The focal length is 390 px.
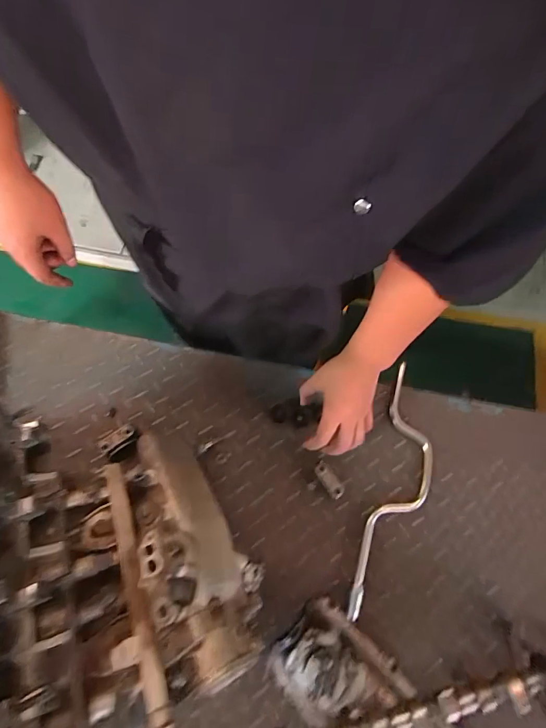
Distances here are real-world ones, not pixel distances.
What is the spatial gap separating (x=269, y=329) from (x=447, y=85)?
17.59 inches

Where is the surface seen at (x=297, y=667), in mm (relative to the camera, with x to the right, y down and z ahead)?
(34, 412, 529)

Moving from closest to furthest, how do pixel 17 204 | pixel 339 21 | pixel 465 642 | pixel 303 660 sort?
pixel 339 21 → pixel 17 204 → pixel 303 660 → pixel 465 642

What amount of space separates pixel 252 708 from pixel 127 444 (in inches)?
16.71

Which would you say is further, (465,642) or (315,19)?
(465,642)

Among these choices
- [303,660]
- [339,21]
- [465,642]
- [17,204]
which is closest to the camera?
[339,21]

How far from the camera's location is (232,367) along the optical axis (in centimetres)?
69.3

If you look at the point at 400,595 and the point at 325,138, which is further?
the point at 400,595

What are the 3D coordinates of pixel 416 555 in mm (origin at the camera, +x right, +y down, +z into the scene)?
(225, 300, 610)

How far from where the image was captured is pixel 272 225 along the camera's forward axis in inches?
9.48

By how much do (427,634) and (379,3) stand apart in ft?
2.401

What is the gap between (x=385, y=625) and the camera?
584 millimetres

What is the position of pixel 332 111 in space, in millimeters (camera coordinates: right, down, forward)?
(30, -125, 193)

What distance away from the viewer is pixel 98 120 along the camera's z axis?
0.249m

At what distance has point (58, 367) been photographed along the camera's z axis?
0.667 metres

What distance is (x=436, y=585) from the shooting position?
586 mm

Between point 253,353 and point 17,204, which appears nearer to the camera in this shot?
point 17,204

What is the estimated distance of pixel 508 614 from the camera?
590 millimetres

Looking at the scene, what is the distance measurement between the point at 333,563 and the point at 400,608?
0.120 meters

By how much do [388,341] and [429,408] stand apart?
29.9 cm

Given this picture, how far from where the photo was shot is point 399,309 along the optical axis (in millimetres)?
456

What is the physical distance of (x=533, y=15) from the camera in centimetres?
14.1

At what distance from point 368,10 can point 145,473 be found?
49.9 centimetres
